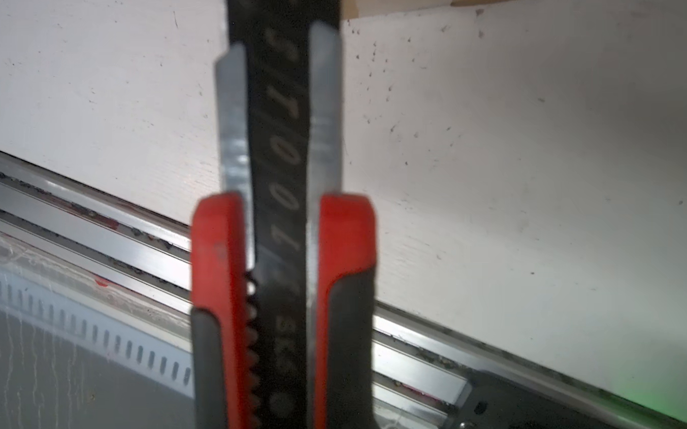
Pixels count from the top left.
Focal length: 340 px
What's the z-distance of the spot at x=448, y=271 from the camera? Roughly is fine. 9 in
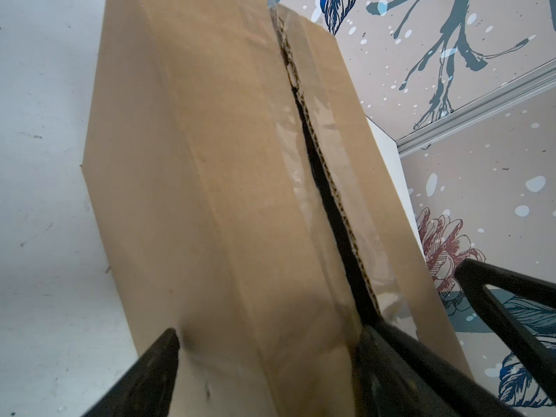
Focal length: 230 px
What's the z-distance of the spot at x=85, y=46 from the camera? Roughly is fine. 8 in
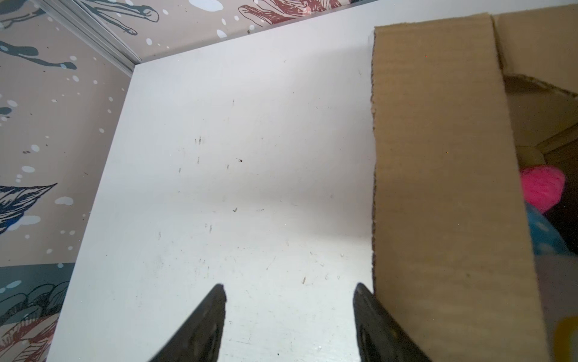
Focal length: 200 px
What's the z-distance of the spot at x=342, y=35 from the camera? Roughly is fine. 14 in
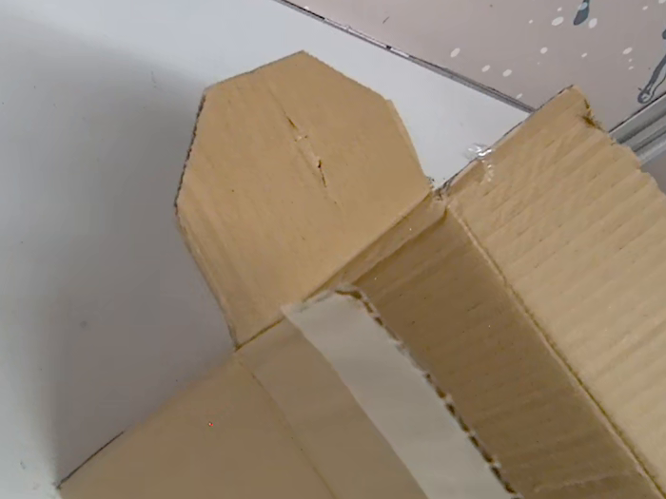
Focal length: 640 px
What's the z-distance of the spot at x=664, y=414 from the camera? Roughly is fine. 11 in
